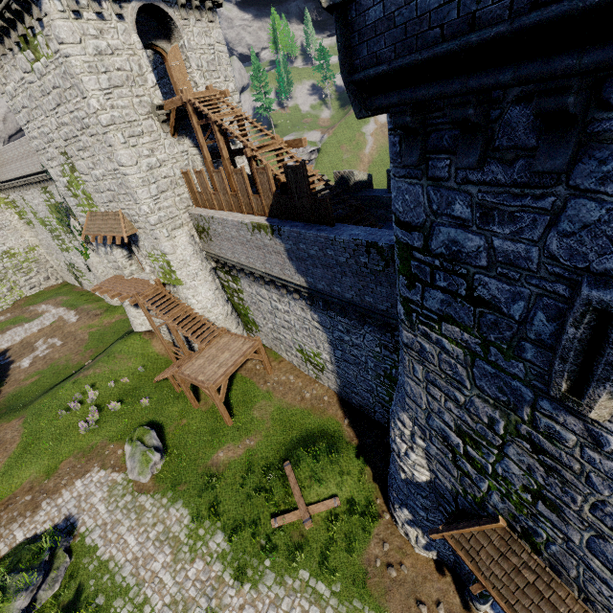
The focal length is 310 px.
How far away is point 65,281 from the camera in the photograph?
4253 centimetres

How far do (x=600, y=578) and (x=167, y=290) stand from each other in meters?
21.8

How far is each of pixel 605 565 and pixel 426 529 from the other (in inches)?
263

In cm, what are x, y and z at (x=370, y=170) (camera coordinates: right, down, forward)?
(1334, -2858, 6419)

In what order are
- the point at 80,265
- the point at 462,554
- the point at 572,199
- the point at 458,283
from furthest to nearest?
1. the point at 80,265
2. the point at 462,554
3. the point at 458,283
4. the point at 572,199

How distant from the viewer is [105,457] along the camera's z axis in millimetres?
17641

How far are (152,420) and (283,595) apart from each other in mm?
12385

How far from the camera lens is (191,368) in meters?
17.5

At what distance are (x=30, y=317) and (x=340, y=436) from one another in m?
38.3

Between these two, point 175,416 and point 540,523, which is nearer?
point 540,523

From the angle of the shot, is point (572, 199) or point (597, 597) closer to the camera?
point (572, 199)

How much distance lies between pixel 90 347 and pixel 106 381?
8206mm

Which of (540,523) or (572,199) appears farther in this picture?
(540,523)

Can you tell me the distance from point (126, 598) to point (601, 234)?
58.8 ft

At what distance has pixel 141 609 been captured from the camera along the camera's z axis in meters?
11.5

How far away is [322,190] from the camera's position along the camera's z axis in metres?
12.4

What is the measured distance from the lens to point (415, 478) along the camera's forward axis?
9.77 meters

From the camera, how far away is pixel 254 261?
51.2 feet

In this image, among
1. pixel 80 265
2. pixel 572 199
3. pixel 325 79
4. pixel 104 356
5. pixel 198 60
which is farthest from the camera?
pixel 325 79

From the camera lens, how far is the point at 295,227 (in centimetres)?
1178

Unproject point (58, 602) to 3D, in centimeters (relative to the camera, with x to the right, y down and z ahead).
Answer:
(-986, 1180, 1220)

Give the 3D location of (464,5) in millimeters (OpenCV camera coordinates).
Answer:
(1543, -2950, 3002)

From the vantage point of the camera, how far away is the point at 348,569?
1122cm
